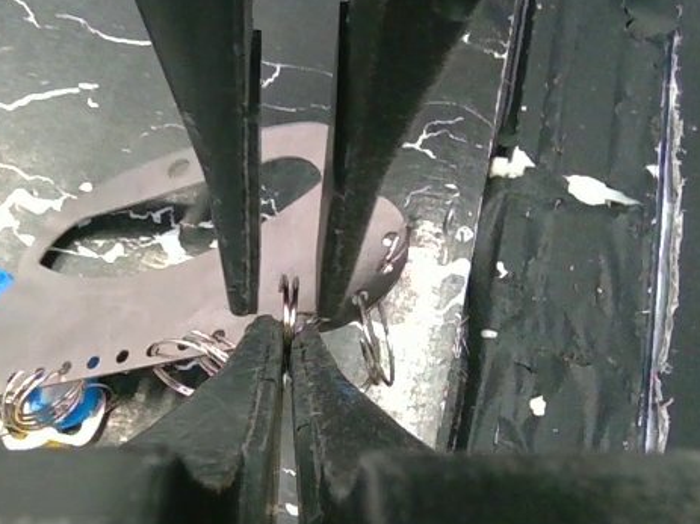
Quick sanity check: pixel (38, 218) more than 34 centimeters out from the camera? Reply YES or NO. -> NO
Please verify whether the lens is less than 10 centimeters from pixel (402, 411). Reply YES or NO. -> NO
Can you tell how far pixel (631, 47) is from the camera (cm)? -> About 29.5 centimeters.
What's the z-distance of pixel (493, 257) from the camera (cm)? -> That's 25.5 centimeters.
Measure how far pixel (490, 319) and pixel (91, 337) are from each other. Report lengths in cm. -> I get 14.1 centimeters.
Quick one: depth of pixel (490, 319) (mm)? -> It's roughly 246 millimeters from the lens.
